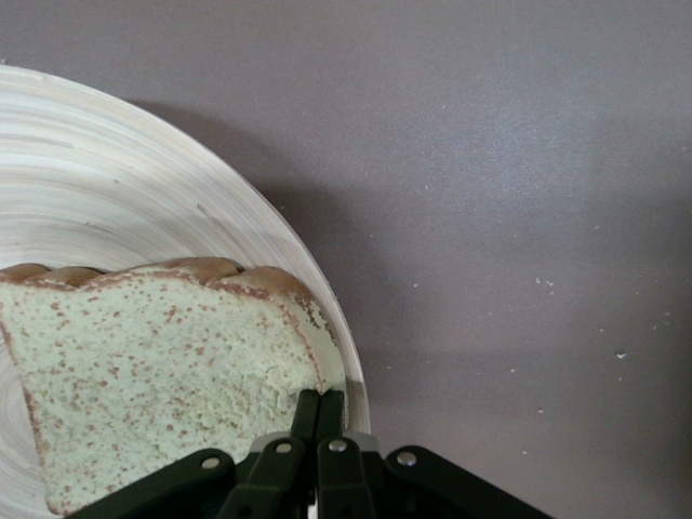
1. distance from camera to the bread near (162, 367), in cm?
16.6
2. Please compare pixel (184, 361) and pixel (589, 283) and say which is nearer to the camera.
pixel (184, 361)
3. Determine the distance from the bread near (162, 367) to pixel (617, 108). (in cm)
22.7
4. From the camera, how far is pixel (625, 187), in cm?
19.4
5. Is the camera more than 36 cm away from pixel (87, 449)?
no
6. Camera-to-pixel (653, 172) range, in cm?
19.3
7. How far is pixel (167, 106) from pixel (87, 449), in cm?
15.6
8. Give the depth of pixel (617, 108) relative to the camera. (in cm)
18.8
